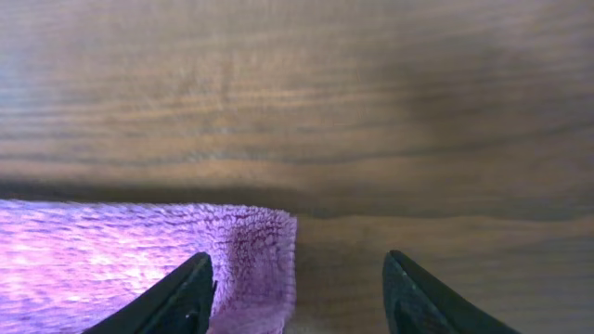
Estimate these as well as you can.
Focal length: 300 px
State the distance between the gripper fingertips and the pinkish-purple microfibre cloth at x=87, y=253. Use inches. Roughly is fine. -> Looks like 4 in.
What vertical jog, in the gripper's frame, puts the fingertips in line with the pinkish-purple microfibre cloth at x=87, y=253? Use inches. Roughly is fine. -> Move the gripper 1 in down.
